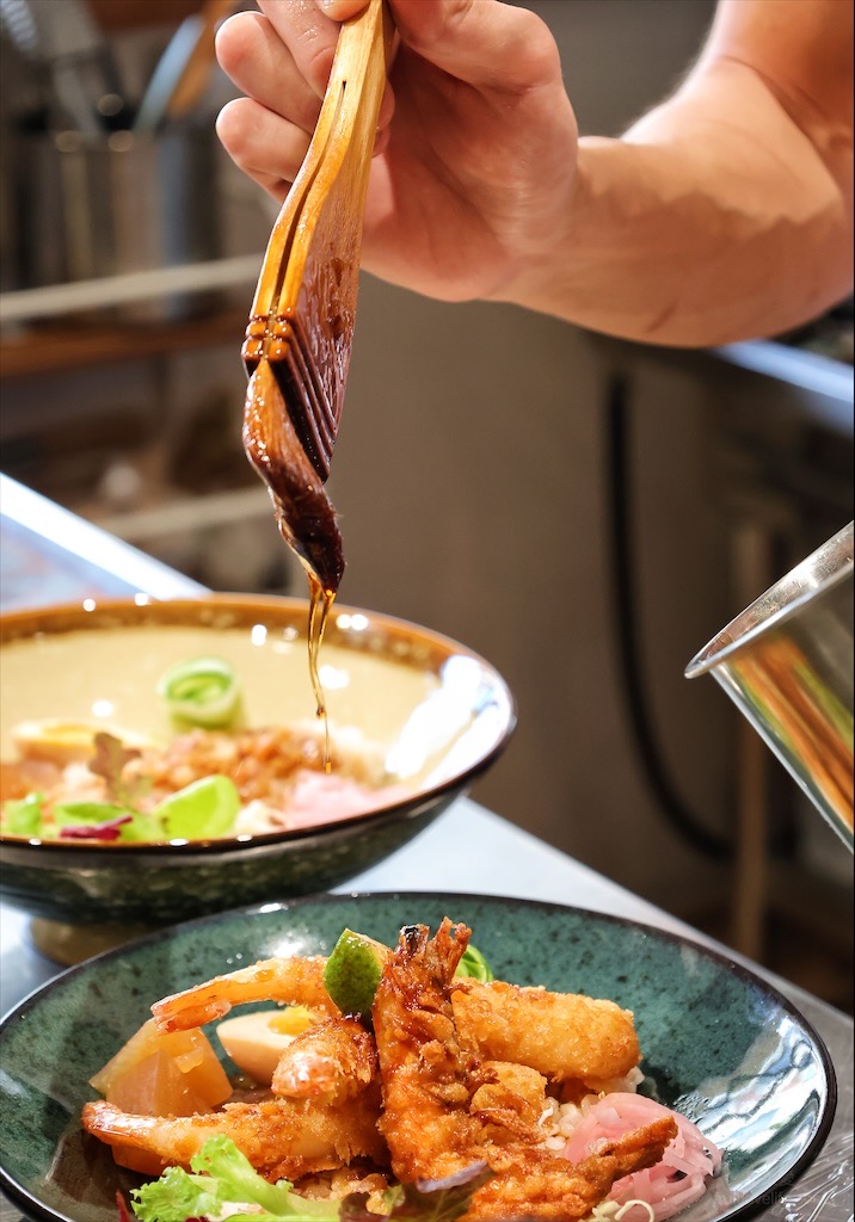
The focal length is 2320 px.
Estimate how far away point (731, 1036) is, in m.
0.652
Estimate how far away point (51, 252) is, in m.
1.678
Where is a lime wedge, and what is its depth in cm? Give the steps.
Location: (355, 971)
Opposite edges: (349, 1013), (360, 933)
Span in pixels = √((360 - 349)² + (1013 - 933)²) = 81 px
Physical span ≈ 2.1 cm
Distance from the camera = focal length · physical span / span in pixels = 2320 · 2.1 / 81 = 60.1 cm
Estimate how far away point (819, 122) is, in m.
1.054
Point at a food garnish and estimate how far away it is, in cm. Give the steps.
Location: (202, 692)
Opposite edges: (159, 679), (239, 703)
Span in pixels = √((239 - 159)² + (703 - 679)²) = 84 px
Physical span ≈ 3.1 cm
Distance from the camera = focal length · physical span / span in pixels = 2320 · 3.1 / 84 = 85.6 cm
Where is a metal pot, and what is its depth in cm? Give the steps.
Location: (118, 209)
Opposite edges: (20, 214), (216, 204)
Span in pixels = √((216 - 20)² + (214 - 204)²) = 196 px
Physical span ≈ 13.9 cm
Distance from the camera = focal length · physical span / span in pixels = 2320 · 13.9 / 196 = 164.5 cm
